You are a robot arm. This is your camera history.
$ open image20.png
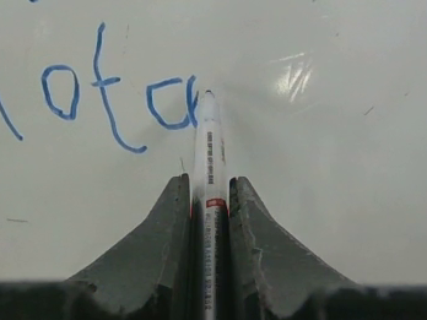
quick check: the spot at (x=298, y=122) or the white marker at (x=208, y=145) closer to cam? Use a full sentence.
Between the spot at (x=298, y=122) and the white marker at (x=208, y=145), the one more in the foreground is the white marker at (x=208, y=145).
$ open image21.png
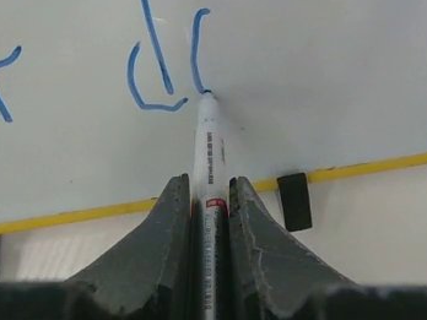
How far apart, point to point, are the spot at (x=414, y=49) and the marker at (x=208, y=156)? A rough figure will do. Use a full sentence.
Going straight from the spot at (x=414, y=49) to the marker at (x=208, y=156) covers 0.12 m.
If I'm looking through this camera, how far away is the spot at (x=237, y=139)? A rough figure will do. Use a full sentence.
The z-distance from the camera to the spot at (x=237, y=139) is 0.24 m.
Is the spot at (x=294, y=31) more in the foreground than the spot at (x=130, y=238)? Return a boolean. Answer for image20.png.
False
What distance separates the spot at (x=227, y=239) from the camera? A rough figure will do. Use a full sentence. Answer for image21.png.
The distance between the lens and the spot at (x=227, y=239) is 0.12 m.
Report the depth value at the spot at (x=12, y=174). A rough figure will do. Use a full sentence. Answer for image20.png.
The distance between the lens and the spot at (x=12, y=174) is 0.26 m.
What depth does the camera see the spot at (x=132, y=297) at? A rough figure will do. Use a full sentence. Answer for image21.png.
The spot at (x=132, y=297) is at a depth of 0.07 m.
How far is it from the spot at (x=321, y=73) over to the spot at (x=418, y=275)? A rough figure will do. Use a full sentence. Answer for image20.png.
In the real scene, the spot at (x=321, y=73) and the spot at (x=418, y=275) are separated by 0.13 m, point to point.
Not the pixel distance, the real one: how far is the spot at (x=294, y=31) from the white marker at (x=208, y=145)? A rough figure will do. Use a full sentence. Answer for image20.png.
In the real scene, the spot at (x=294, y=31) and the white marker at (x=208, y=145) are separated by 0.09 m, point to point.
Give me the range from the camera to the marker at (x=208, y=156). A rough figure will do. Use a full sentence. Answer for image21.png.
The estimated depth of the marker at (x=208, y=156) from the camera is 0.16 m.
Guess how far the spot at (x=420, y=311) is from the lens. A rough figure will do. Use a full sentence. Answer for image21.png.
The z-distance from the camera to the spot at (x=420, y=311) is 0.03 m.
